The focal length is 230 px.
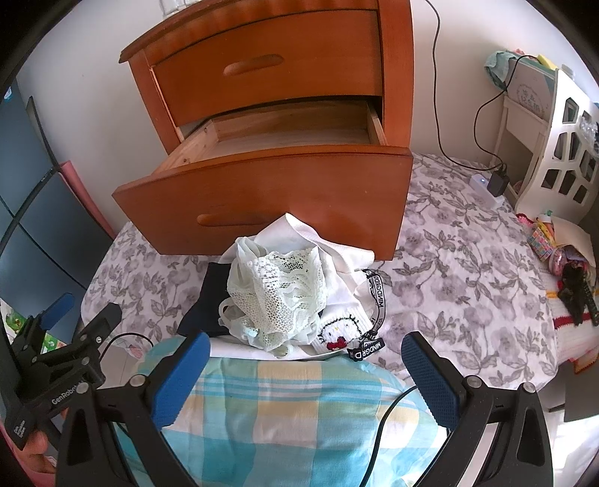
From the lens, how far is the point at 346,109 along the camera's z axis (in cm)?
38.2

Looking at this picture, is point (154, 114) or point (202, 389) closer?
point (202, 389)

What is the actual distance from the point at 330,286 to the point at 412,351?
138mm

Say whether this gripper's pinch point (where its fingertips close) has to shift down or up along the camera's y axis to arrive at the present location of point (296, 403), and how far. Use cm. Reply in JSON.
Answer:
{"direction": "down", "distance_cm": 9.8}

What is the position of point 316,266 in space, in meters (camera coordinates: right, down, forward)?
(0.012, 0.002, 0.203)

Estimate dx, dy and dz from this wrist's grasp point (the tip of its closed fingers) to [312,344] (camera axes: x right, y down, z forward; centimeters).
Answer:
(0.9, 5.1, 11.1)

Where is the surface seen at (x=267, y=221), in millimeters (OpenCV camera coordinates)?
(-40, -47, 251)

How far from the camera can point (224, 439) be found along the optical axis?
0.181 metres

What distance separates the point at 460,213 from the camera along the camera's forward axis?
457 millimetres

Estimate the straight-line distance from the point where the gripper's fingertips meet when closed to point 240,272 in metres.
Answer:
0.104

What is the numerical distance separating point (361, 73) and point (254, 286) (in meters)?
0.327

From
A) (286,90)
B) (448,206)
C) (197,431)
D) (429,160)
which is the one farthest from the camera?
(429,160)

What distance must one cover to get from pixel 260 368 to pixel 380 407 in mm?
128

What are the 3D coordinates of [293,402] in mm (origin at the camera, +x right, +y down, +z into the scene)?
(-9, 134, 194)

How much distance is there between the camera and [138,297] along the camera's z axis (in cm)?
45.8

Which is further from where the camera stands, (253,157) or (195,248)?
(195,248)

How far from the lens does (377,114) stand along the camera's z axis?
0.317 m

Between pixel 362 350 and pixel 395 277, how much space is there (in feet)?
0.712

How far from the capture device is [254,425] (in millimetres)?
185

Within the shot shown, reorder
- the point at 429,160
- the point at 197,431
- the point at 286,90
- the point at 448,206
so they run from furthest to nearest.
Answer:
the point at 429,160
the point at 448,206
the point at 286,90
the point at 197,431

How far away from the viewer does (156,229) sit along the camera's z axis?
0.292m

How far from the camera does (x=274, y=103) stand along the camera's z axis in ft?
1.290

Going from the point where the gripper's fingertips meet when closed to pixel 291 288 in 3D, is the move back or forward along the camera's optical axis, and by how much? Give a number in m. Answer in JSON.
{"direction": "forward", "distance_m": 0.064}

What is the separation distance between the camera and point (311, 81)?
267mm

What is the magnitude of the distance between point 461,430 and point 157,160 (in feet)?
3.988

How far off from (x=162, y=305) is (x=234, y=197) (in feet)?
1.170

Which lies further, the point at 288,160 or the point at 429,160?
the point at 429,160
